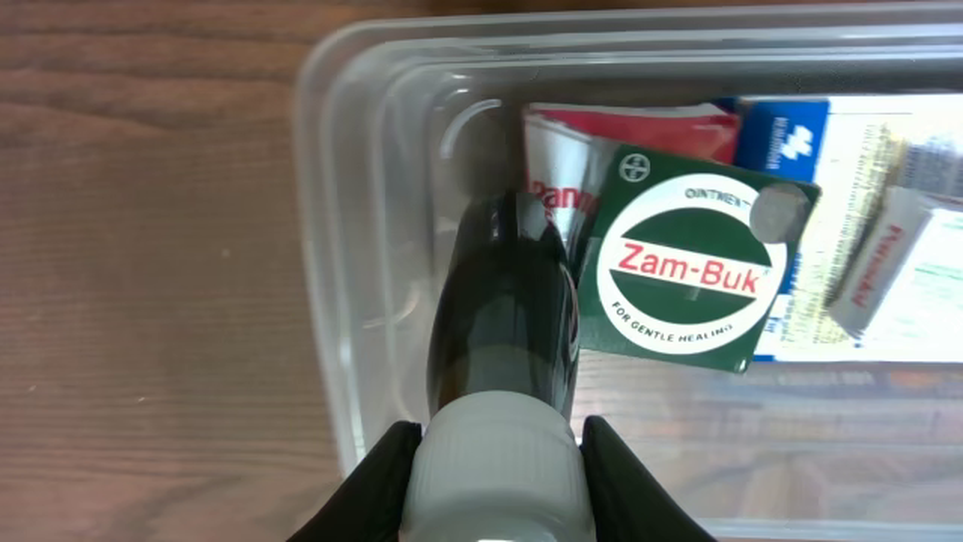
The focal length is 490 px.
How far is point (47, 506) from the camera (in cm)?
28.0
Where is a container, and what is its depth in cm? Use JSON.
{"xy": [801, 450], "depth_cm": 24.3}
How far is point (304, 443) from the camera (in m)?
0.255
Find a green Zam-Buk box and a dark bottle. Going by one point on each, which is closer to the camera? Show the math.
Green Zam-Buk box: at (700, 220), depth ≈ 13.8 cm
Dark bottle: at (506, 318), depth ≈ 10.9 cm
Comparison: 10.9 < 13.8
Closer: dark bottle
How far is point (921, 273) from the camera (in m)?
0.151
